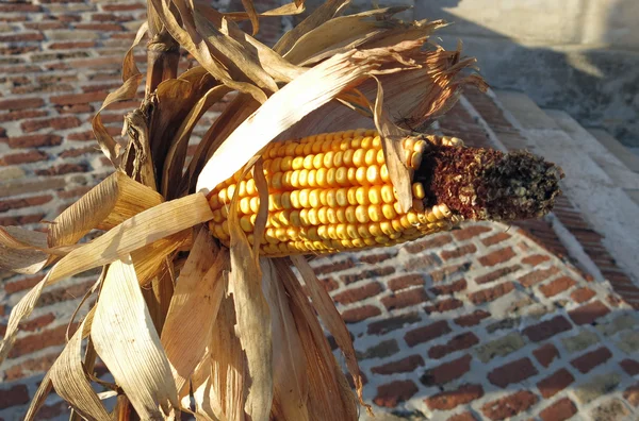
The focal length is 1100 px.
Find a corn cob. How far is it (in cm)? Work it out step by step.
Location: (365, 197)
Opposite edges: (212, 203), (557, 178)
Apparent size = √((557 − 212)² + (203 − 178)²) = 346 px
True size ≈ 17.3 cm
Depth = focal length × true size / apparent size = 1100 × 17.3 / 346 = 55.0 cm
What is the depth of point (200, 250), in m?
0.621
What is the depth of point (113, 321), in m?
0.605
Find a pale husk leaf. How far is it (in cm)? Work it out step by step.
Location: (283, 114)
Opposite edges: (198, 180), (358, 56)
Apparent size = √((358 − 198)² + (180 − 56)²) = 202 px
True size ≈ 10.7 cm
Depth = focal length × true size / apparent size = 1100 × 10.7 / 202 = 58.3 cm
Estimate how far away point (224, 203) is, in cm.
60.4
